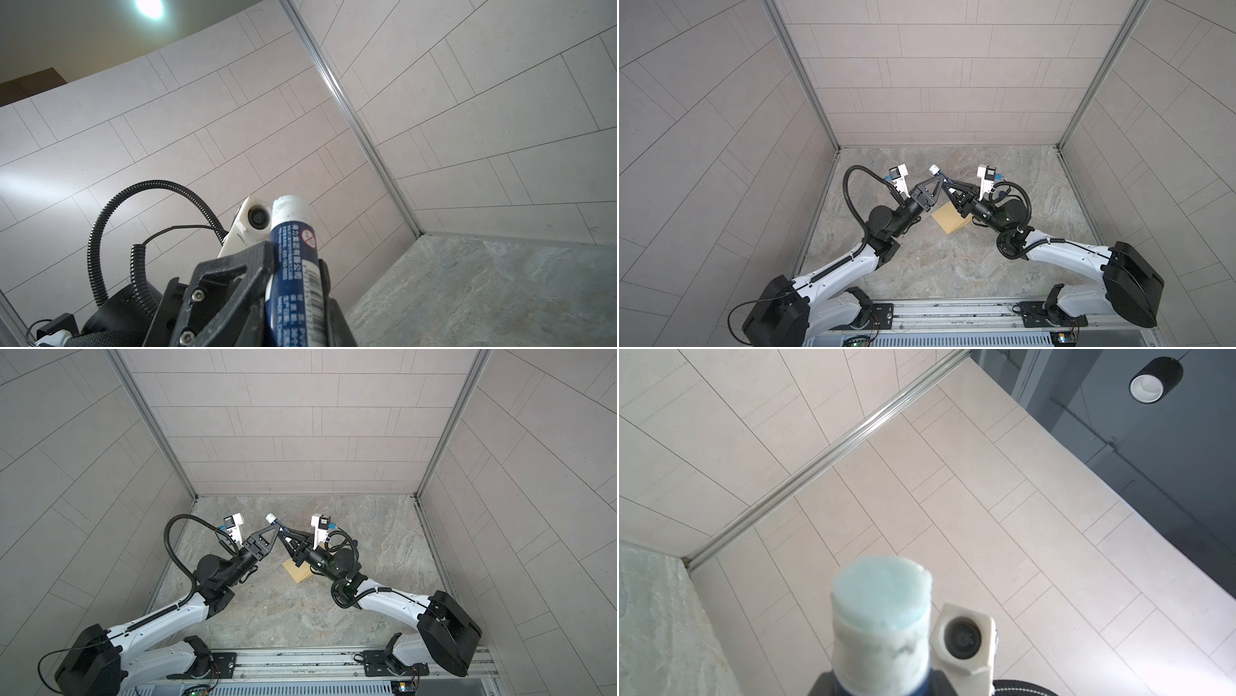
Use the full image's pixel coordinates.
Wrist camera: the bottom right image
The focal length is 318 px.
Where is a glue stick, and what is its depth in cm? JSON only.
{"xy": [880, 646], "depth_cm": 7.0}
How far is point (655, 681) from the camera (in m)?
0.50
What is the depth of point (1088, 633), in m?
0.69
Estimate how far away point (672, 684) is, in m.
0.53
